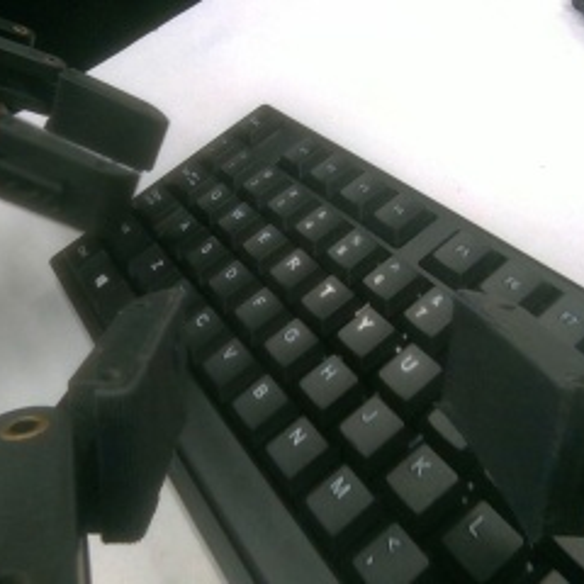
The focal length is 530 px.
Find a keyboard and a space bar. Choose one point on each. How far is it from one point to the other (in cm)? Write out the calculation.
Keyboard: at (329, 478), depth ≈ 13.9 cm
Space bar: at (242, 517), depth ≈ 14.2 cm
Difference across the image ≈ 2.6 cm
Depth difference = 14.2 - 13.9 = 0.3 cm
Straight-line distance = sqrt(difference across the image^2 + depth difference^2) = sqrt(2.6^2 + 0.3^2) = 2.6 cm
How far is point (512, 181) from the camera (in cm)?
21.1
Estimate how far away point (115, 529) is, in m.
0.069
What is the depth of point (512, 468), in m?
0.081
